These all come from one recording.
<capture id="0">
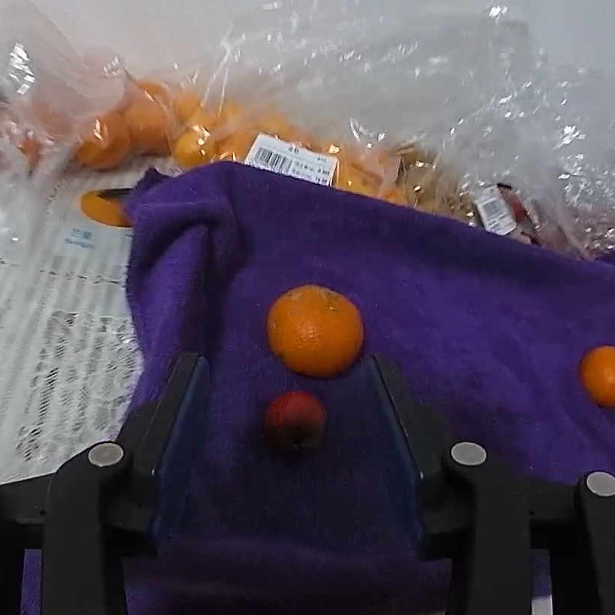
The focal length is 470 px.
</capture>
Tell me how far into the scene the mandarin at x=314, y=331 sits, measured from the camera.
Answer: 18.7 cm
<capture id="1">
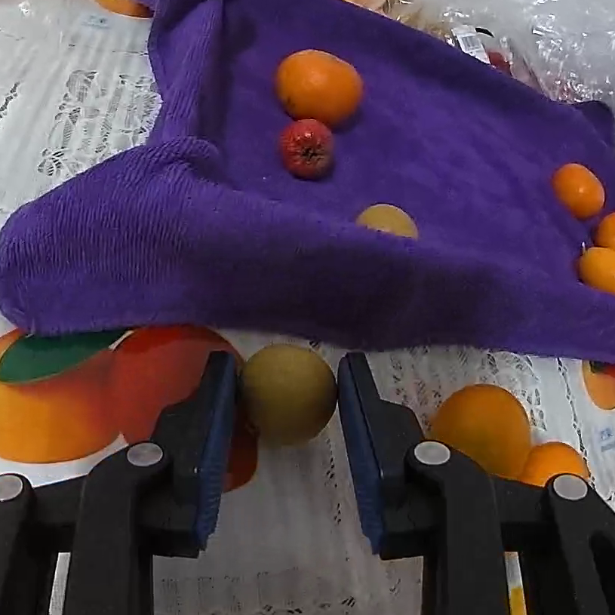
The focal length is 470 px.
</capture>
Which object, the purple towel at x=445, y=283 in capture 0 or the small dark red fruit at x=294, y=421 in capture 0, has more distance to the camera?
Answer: The purple towel
